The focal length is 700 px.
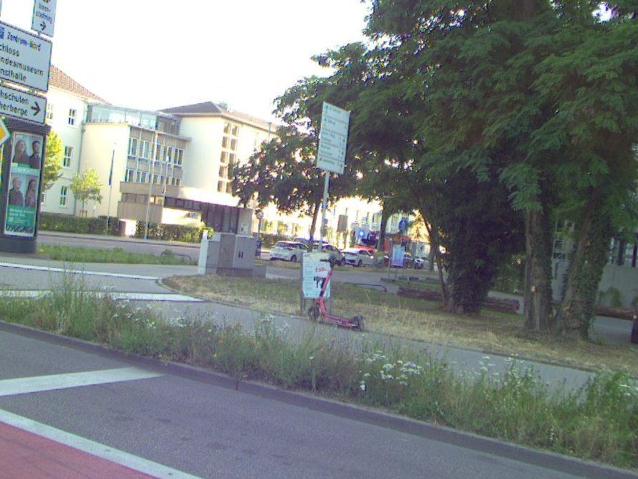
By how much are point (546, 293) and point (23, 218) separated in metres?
16.5

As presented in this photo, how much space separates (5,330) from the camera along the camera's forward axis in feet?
31.5

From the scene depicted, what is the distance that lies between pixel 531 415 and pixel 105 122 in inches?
2803

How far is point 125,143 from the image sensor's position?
71.2 metres

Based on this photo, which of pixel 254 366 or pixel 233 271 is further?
pixel 233 271

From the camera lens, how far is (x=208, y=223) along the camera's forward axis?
74.3m

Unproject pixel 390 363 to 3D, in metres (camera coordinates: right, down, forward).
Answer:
(0.79, 1.38, 8.34)

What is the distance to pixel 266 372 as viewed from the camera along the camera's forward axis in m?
8.28

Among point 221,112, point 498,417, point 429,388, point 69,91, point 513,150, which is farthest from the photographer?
point 221,112

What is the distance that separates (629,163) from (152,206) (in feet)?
172

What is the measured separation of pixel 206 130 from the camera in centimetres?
7824

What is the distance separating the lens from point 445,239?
2213 cm

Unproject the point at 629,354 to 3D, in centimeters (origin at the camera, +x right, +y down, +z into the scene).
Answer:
(613, 223, 1519)

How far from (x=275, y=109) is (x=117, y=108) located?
134 ft

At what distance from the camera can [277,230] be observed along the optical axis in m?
78.5

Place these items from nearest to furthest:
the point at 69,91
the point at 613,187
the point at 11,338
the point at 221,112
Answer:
1. the point at 11,338
2. the point at 613,187
3. the point at 69,91
4. the point at 221,112

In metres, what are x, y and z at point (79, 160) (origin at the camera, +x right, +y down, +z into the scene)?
(-26.07, -8.35, 73.66)

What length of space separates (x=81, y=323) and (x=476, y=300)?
1440 cm

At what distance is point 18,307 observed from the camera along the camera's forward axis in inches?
406

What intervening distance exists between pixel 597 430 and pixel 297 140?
29.9 metres

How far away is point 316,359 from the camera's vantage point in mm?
8227

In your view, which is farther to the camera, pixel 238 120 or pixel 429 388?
pixel 238 120

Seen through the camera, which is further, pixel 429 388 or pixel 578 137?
pixel 578 137
